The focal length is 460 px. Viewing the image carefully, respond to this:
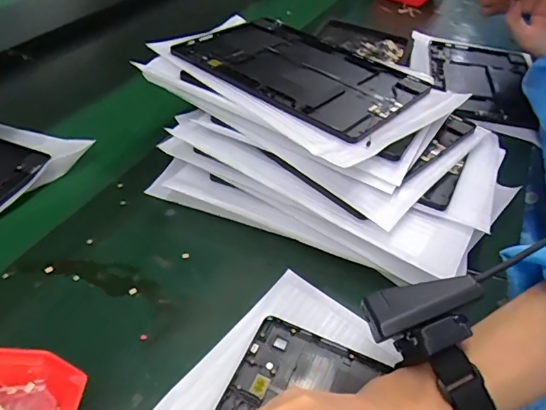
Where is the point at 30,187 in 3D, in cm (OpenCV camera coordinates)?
(-23.9, -1.7, 45.2)

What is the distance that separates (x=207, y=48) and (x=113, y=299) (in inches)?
11.32

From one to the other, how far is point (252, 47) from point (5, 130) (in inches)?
11.17

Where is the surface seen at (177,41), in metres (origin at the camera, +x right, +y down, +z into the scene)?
(-0.103, -0.176, 0.492)

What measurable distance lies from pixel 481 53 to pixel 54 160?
67.3cm

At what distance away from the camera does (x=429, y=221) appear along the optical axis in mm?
379

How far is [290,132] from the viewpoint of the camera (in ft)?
1.267

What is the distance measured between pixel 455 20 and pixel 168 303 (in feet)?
2.516

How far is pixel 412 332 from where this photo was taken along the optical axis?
0.279 metres

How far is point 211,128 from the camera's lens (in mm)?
435

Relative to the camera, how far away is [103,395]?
31.0 cm

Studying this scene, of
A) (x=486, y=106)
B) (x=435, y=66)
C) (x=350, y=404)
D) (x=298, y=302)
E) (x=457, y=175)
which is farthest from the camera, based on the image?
(x=435, y=66)

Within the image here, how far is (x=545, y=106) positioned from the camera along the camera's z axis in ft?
1.847

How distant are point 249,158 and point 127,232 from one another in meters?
0.129

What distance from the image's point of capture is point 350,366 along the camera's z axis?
1.096 feet

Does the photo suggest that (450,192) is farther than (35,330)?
Yes

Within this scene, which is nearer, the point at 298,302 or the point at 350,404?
the point at 350,404

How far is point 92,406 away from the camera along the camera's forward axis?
30.3 cm

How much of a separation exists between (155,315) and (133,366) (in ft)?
0.141

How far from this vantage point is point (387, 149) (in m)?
0.386

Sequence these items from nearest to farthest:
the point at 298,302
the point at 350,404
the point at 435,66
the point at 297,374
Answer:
the point at 350,404 < the point at 297,374 < the point at 298,302 < the point at 435,66

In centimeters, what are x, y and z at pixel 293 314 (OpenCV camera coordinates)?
(1.6, 8.5, 35.5)

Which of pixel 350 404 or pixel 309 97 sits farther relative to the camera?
pixel 309 97
